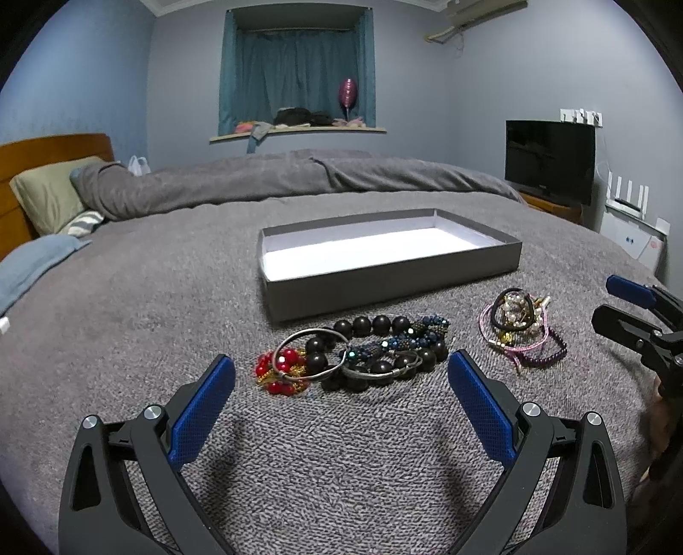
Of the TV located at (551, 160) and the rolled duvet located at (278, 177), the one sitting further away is the TV.
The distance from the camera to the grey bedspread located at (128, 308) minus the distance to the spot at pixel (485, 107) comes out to -54.8 inches.
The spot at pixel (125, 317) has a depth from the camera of 8.6 inches.
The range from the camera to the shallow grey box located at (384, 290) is 8.7 inches.
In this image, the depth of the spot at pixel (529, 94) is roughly 44.9 inches.
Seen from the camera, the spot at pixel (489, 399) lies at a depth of 2.8 inches.
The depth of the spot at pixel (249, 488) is 3.4 inches.
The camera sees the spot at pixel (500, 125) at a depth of 61.2 inches.
